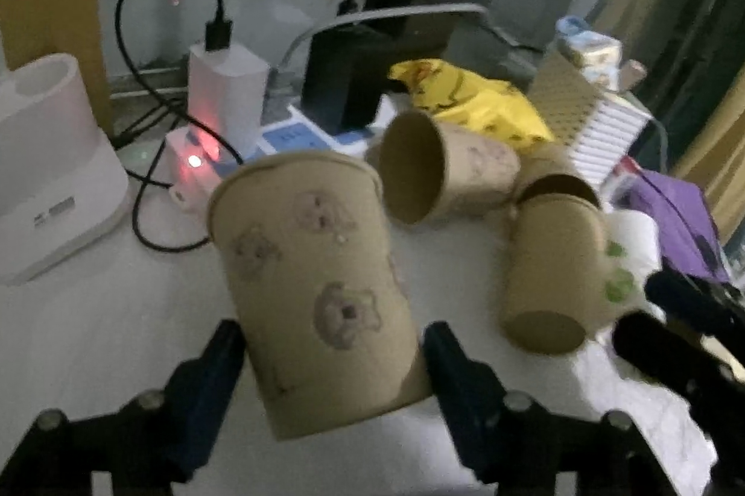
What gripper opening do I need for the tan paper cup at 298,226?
5.0 cm.

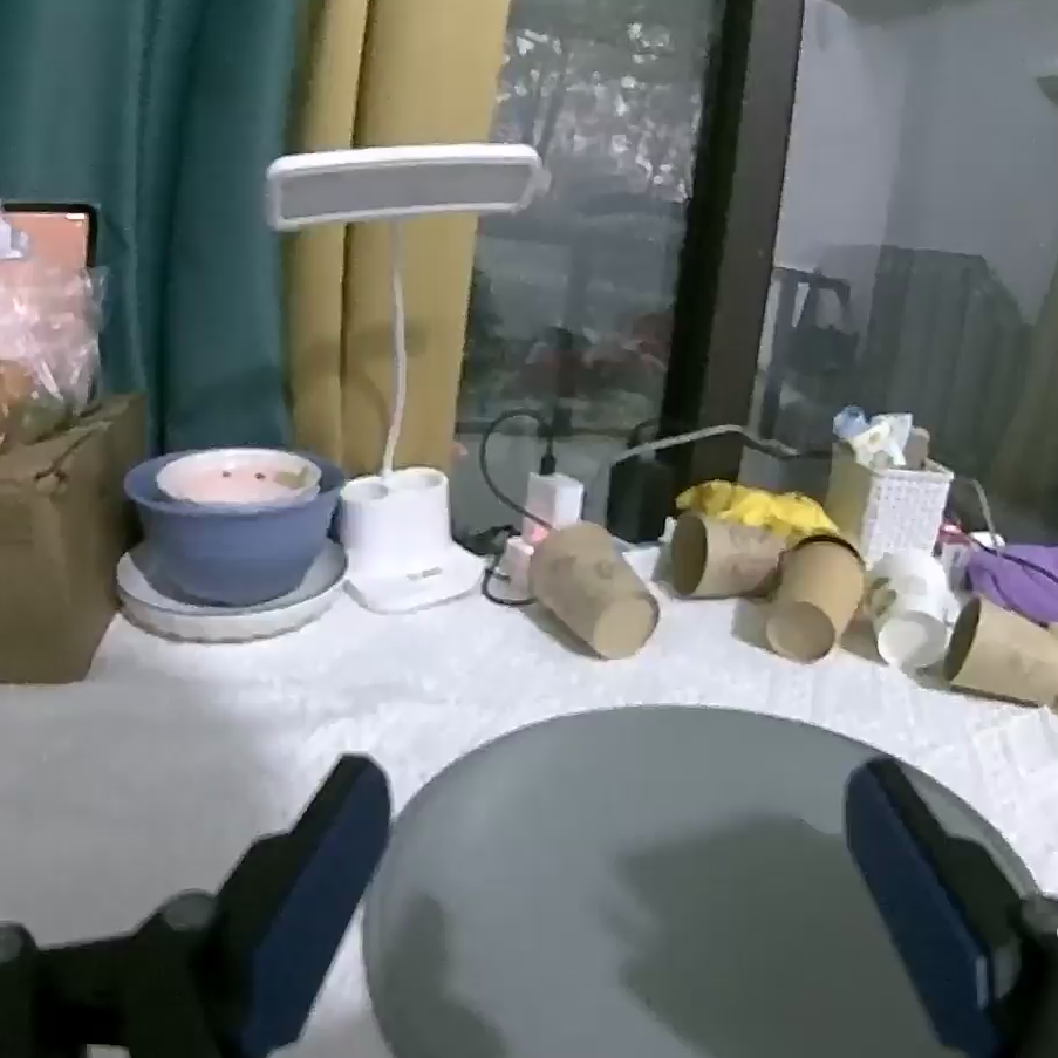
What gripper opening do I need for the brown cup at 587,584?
6.0 cm.

